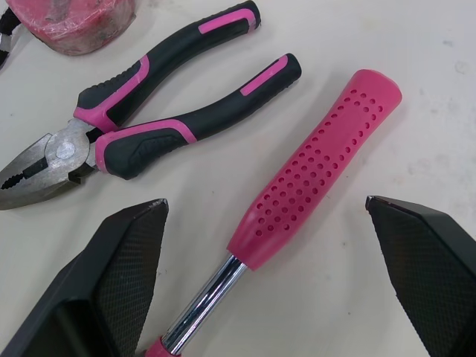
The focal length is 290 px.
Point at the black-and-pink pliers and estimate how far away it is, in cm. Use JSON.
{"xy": [91, 144], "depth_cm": 13.2}
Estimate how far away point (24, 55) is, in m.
0.164
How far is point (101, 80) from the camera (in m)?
0.156
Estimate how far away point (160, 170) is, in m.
0.140
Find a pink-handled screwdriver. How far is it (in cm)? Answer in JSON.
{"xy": [370, 96], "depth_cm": 12.3}
